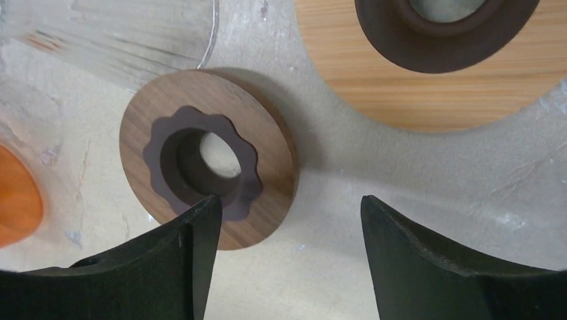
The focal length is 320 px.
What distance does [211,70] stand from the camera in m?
0.158

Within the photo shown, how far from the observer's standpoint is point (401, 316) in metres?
0.093

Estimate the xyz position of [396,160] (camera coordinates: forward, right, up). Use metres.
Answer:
(0.164, 0.058, 0.000)

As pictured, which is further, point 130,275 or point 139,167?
point 139,167

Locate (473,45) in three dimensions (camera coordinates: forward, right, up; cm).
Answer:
(12.5, 7.5, 4.5)

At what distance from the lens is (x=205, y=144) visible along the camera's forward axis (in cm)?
19.3

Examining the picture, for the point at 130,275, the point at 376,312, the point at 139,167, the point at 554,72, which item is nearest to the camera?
the point at 130,275

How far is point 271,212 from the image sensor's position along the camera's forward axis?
0.543ft

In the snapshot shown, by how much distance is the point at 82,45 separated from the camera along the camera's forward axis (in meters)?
0.194

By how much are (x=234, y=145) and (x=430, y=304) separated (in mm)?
109

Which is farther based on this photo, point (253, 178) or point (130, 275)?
point (253, 178)

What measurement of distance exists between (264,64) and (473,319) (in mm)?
142

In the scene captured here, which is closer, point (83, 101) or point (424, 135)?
point (424, 135)

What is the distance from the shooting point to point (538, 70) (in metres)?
0.123

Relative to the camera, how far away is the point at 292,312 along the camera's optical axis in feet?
0.730

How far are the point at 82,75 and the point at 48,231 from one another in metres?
0.146

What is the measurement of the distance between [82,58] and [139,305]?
180 millimetres

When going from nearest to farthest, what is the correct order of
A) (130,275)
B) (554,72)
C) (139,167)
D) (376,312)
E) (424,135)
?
(130,275)
(554,72)
(424,135)
(139,167)
(376,312)

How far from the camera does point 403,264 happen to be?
3.62 inches

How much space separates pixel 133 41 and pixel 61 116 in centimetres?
8.3

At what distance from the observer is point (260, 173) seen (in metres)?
0.159

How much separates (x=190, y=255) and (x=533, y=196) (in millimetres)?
159

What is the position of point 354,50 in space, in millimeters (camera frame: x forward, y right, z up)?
(141, 31, 48)
